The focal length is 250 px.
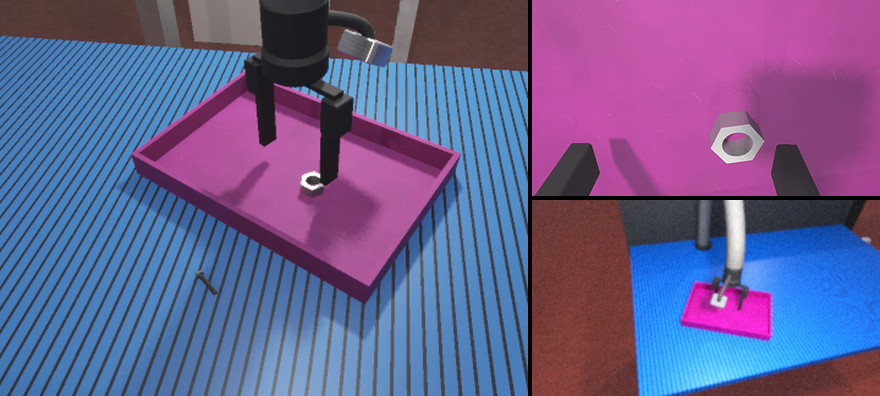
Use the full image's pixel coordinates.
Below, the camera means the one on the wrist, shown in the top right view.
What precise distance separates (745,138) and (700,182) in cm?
4.8

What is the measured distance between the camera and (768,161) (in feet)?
0.529

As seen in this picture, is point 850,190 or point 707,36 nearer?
point 707,36

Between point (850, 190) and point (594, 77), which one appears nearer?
point (594, 77)

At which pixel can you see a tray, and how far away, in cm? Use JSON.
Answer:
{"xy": [698, 72], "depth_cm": 12.8}

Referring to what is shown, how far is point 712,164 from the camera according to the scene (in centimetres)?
16.1

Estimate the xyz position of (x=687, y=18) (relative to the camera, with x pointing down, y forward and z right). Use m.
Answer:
(-0.036, 0.114, -0.009)

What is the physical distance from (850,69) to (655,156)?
12.3 centimetres

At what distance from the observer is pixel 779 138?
15.1 centimetres

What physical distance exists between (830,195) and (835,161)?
0.113ft

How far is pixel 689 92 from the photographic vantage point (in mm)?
134

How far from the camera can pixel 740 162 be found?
0.529 ft

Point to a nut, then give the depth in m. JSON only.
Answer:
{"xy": [740, 146], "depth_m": 0.146}

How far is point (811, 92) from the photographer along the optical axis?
0.136m

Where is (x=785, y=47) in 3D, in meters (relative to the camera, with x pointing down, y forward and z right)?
(-0.025, 0.123, 0.039)

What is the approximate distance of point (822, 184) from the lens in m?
0.173

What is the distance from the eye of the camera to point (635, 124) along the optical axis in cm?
14.3

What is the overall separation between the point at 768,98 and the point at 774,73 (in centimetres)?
1.5
